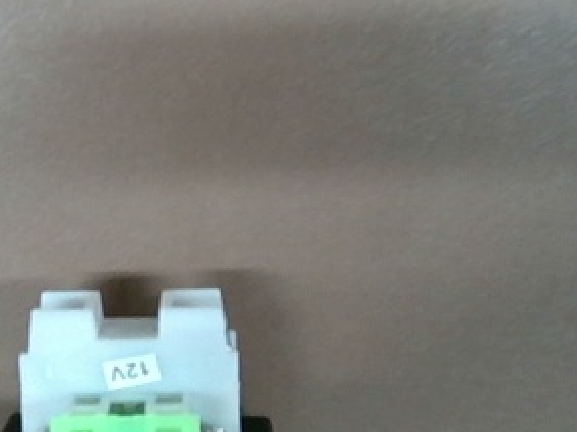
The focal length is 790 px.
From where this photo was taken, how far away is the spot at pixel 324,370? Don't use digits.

Seventeen centimetres

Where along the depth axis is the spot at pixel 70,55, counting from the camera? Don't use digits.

Fifteen centimetres

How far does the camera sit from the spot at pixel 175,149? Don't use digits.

Fifteen centimetres

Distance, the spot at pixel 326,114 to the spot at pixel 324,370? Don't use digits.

Five centimetres

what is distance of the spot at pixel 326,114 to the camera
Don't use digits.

Sixteen centimetres

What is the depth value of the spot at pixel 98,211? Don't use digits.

Fifteen centimetres

